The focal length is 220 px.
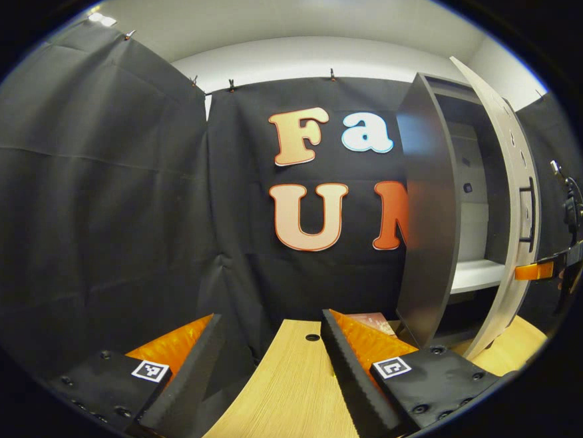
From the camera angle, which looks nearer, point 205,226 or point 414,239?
point 414,239

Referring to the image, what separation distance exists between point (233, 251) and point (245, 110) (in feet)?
2.541

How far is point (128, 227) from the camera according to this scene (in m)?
0.448

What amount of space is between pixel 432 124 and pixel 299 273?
0.790 m

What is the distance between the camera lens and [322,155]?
0.844 m

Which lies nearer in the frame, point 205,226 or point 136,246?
point 136,246

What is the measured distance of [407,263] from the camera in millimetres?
643

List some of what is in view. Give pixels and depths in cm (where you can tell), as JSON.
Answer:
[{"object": "white shelf", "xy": [476, 275]}, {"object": "light wooden desk", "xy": [283, 390]}, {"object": "tall dark grey cabinet", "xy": [430, 217], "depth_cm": 48.8}]

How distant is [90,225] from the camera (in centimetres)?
32.9

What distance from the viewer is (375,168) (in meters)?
0.793

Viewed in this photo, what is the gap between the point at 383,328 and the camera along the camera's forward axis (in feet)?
1.883

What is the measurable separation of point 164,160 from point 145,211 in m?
0.224

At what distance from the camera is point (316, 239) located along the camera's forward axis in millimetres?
847

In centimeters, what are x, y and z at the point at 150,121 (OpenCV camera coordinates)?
(-45.3, -36.9, 51.8)

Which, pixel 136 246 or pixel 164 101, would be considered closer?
pixel 136 246

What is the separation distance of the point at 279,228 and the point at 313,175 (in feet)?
0.927

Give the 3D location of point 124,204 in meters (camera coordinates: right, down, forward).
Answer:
(-0.443, -0.045, 0.438)

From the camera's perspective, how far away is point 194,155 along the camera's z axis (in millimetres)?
790
